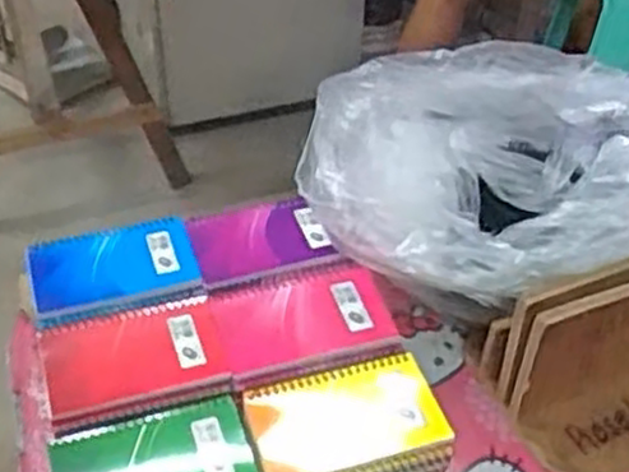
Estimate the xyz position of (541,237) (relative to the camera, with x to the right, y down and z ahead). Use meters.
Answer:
(0.165, 0.001, 0.665)

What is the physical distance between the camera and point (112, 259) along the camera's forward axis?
2.458ft

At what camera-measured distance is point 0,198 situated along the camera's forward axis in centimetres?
202.6

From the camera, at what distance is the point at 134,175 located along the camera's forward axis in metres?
1.953

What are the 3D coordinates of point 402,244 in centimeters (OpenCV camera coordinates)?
(6.5, 0.6, 67.3)

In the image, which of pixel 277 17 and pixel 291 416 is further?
pixel 277 17

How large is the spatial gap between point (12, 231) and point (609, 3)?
1207 mm

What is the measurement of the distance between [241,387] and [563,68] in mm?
371

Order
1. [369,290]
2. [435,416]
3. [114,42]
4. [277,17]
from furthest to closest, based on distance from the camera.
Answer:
1. [277,17]
2. [114,42]
3. [369,290]
4. [435,416]

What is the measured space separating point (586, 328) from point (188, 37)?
1.491 metres

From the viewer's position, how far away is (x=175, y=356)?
0.678 metres

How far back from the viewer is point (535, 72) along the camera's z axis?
29.76 inches

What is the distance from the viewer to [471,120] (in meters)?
0.773

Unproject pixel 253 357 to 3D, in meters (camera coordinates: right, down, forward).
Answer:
(-0.047, 0.093, 0.689)

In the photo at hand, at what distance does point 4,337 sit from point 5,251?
17.0 centimetres

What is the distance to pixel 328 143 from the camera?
27.18 inches

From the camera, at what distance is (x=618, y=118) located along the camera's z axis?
0.755m

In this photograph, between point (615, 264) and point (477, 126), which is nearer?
point (615, 264)

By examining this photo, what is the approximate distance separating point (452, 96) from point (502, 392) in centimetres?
24.0

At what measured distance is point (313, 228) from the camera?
0.777 meters

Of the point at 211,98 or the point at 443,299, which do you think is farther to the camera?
the point at 211,98

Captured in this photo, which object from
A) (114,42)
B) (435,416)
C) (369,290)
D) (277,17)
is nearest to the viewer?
(435,416)

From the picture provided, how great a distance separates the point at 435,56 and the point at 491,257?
16.7 centimetres
